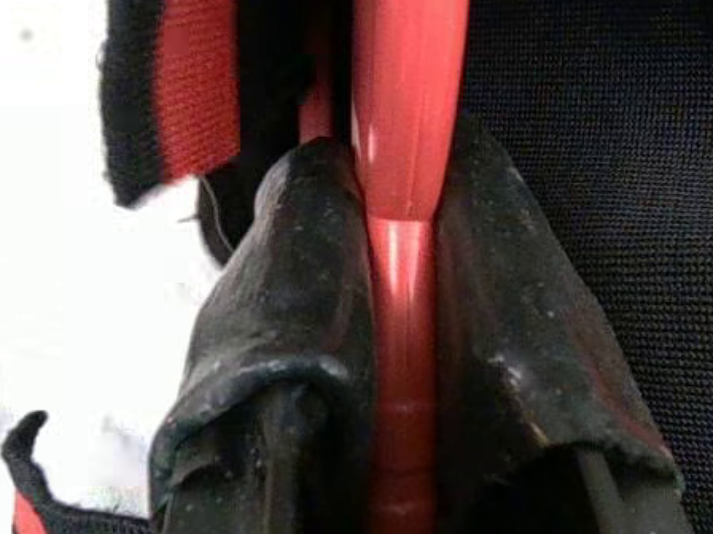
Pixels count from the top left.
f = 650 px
**Question:** Judging from the image, how far is the surface at (374, 525) from the surface at (292, 358), in inches? No need to be exact.
**Answer:** 1

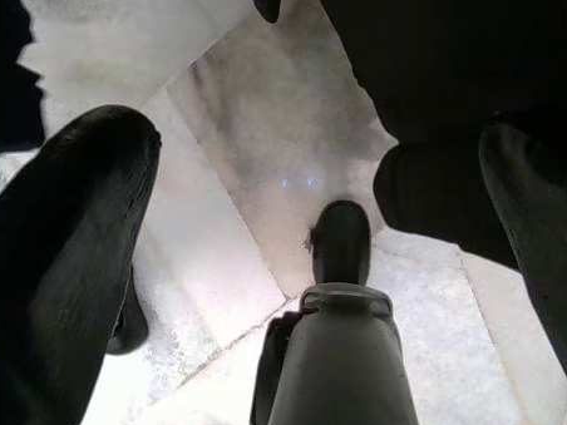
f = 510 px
**Question:** Judging from the image, how far is the surface at (246, 63) from the surface at (163, 344), in inches? No need to be exact.
**Answer:** 15

